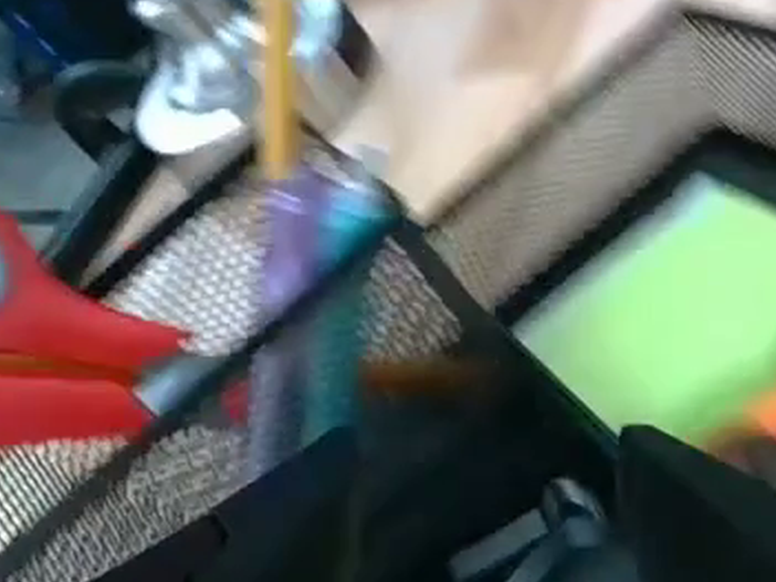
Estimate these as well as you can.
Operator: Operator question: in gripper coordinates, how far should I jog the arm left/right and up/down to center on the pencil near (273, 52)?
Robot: 3.5 centimetres left and 5.9 centimetres up.
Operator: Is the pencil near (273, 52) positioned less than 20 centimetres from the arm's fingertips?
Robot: Yep.
